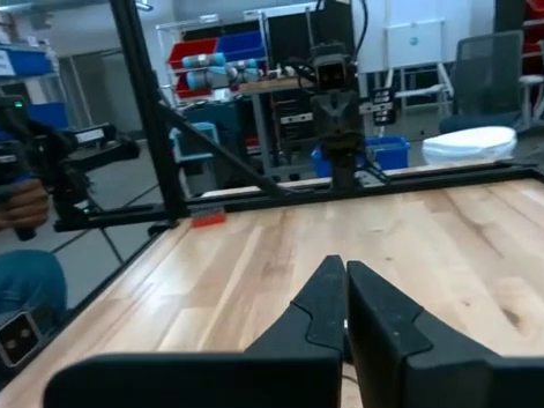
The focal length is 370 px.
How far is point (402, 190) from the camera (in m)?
0.746
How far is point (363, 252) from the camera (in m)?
0.528
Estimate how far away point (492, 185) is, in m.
0.713
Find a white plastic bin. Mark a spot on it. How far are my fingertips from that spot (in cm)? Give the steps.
Where the fingertips would meet: pixel (346, 273), depth: about 10.9 cm
White plastic bin: pixel (478, 143), depth: about 171.7 cm
Ahead = object depth - fingertip depth = 171.7 - 10.9 = 160.8 cm
Right of the fingertips: about 76.8 cm
Down from the fingertips: about -32.4 cm
Straight-line distance = sqrt(ahead^2 + right^2 + down^2) = sqrt(160.8^2 + 76.8^2 + (-32.4)^2) = 181.1 cm
